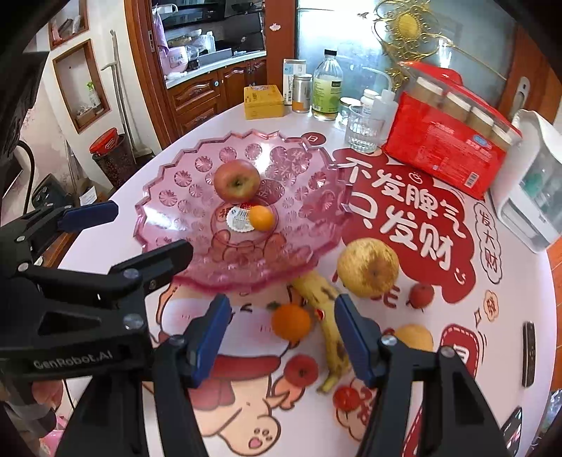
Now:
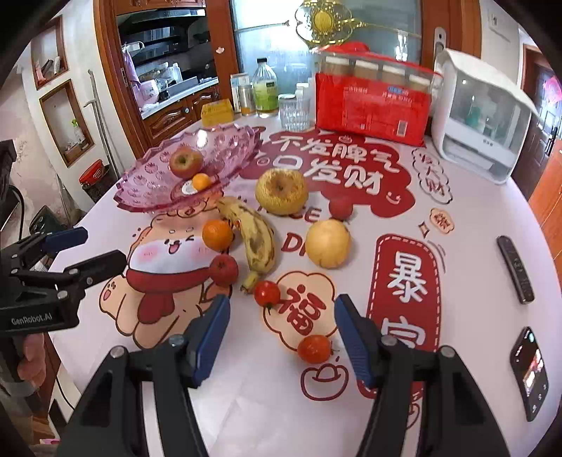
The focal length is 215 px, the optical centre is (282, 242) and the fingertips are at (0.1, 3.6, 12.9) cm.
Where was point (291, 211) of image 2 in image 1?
[375, 296]
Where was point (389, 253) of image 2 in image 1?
[448, 347]
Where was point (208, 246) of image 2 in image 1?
[275, 330]
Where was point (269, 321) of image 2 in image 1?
[340, 418]
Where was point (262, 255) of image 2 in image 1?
[347, 362]
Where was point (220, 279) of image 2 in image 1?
[297, 382]
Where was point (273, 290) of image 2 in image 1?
[355, 399]
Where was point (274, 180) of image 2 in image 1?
[371, 264]
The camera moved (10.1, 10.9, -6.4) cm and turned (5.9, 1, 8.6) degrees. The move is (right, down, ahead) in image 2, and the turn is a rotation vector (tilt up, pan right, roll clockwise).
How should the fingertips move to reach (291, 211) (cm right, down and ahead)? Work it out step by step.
Match in image 1: (375, 296)
Lens distortion: small
Corrected for the turn = (375, 296) rotated by (-5.9, -1, -8.6) degrees = (382, 305)
Parallax in y = 305 - 211 = 94 px
Pixels from centre = 305 - 242 = 63 px
Depth = (focal length × move down - pixels from centre × move ahead) / parallax = (215 × 10.9 - 63 × (-6.4)) / 94 = (2343.5 - (-403.2)) / 94 = 2746.7 / 94 = 29.2 cm
Right of the camera = (x - centre x) × depth / focal length = (291 - 282) × 29.2 / 215 = 1.2 cm
Down from the camera = (y - centre y) × depth / focal length = (211 - 242) × 29.2 / 215 = -4.2 cm
From the fingertips = (right, down, depth) - fingertips = (1.2, -4.2, 29.2) - (0.1, 3.6, 12.9) = (1.1, -7.8, 16.3) cm
Between the fingers? no
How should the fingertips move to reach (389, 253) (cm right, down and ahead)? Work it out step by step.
Match in image 1: (448, 347)
Lens distortion: too large to triangulate
Depth by eye ≈ 24.8 cm
Right of the camera ≈ 13.6 cm
Down from the camera ≈ 1.5 cm
From the fingertips = (right, down, depth) - fingertips = (13.6, 1.5, 24.8) - (0.1, 3.6, 12.9) = (13.5, -2.1, 11.9) cm
Between the fingers? no
